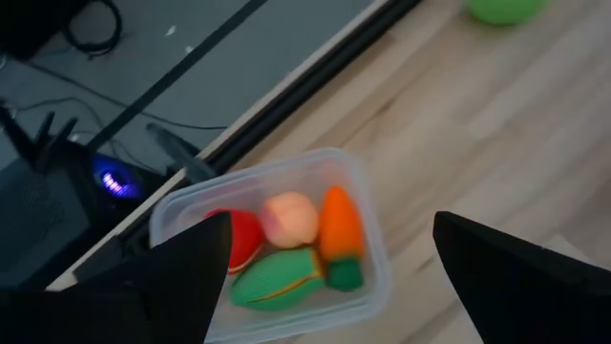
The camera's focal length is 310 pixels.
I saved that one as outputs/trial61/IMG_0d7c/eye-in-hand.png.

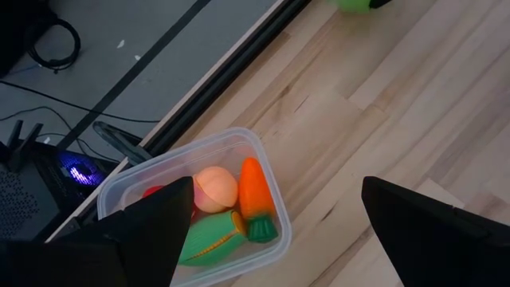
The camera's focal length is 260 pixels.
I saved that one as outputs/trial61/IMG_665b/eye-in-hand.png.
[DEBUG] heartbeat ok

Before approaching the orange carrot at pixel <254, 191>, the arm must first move 0.01 m to the left and 0.08 m down.
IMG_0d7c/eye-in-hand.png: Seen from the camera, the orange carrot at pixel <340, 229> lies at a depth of 0.27 m.
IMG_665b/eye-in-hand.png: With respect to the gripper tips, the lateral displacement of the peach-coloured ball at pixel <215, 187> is 0.05 m to the left.
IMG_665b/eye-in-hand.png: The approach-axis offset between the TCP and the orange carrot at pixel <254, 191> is 0.14 m.
